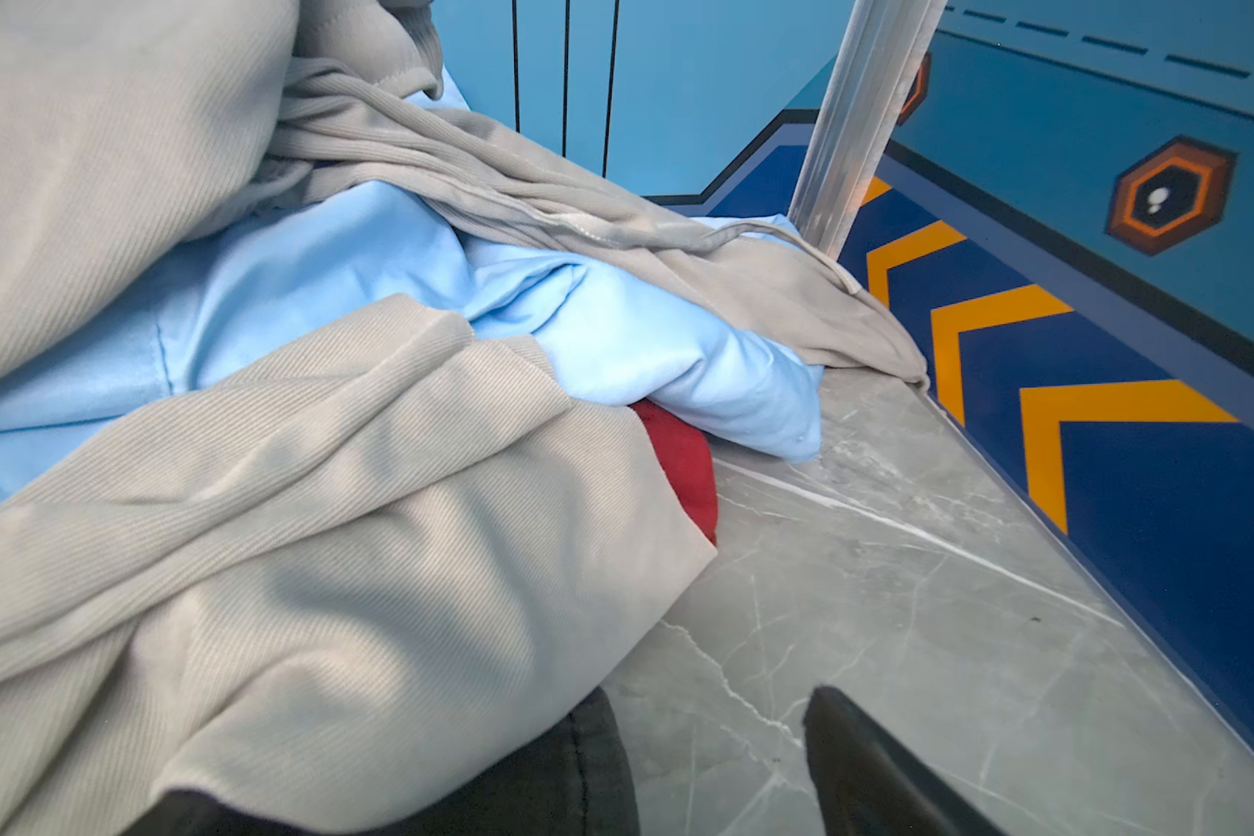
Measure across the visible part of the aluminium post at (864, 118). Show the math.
Actual span ≈ 5.8 cm
Edge pixels: (822, 102), (892, 130)
Apparent span = √((892 − 822)² + (130 − 102)²) = 75 px
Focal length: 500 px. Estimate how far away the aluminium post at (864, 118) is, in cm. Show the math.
Depth = focal length × actual span / apparent span = 500 × 5.8 / 75 = 38.7 cm
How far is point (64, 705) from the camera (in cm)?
8.1
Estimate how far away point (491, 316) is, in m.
0.179
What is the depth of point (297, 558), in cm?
9.8
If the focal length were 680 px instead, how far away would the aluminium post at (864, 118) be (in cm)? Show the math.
Depth = focal length × actual span / apparent span = 680 × 5.8 / 75 = 52.6 cm
